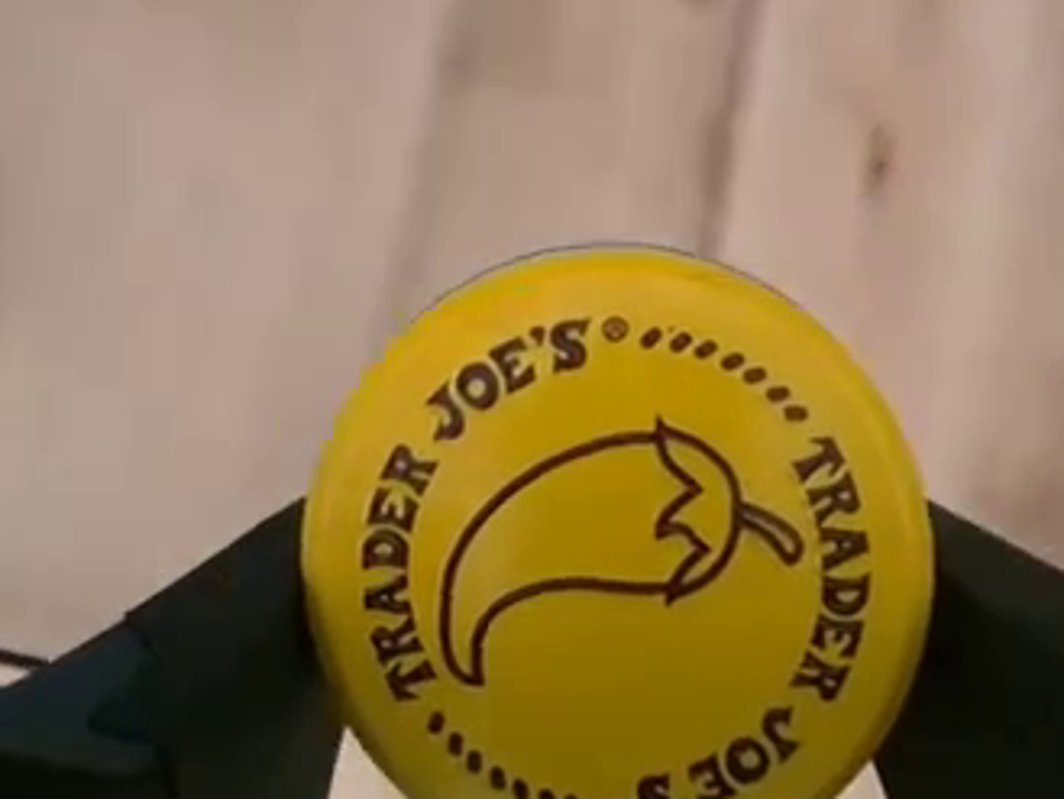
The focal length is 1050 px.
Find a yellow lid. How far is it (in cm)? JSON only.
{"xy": [619, 561], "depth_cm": 7.4}
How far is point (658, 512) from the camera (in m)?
0.074
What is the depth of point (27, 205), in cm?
21.0
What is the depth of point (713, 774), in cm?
7.4
